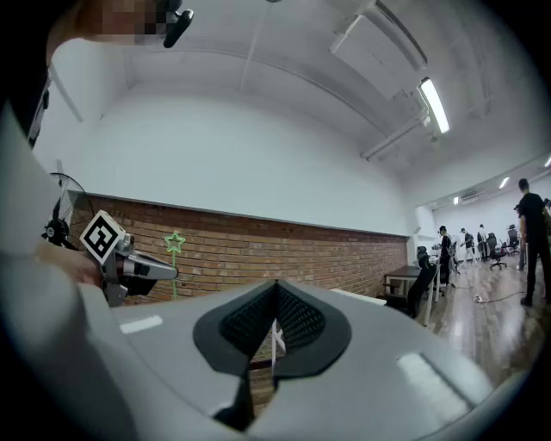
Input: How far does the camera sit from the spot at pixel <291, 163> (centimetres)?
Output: 127.6 centimetres
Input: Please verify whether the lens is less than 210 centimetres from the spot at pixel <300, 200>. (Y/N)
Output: Y
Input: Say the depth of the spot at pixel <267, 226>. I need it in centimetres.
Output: 117.8 centimetres
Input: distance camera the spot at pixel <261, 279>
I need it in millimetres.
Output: 1044 millimetres
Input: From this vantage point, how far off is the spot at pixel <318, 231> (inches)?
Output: 54.1 inches
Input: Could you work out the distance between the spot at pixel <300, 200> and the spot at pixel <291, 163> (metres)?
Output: 0.410 metres
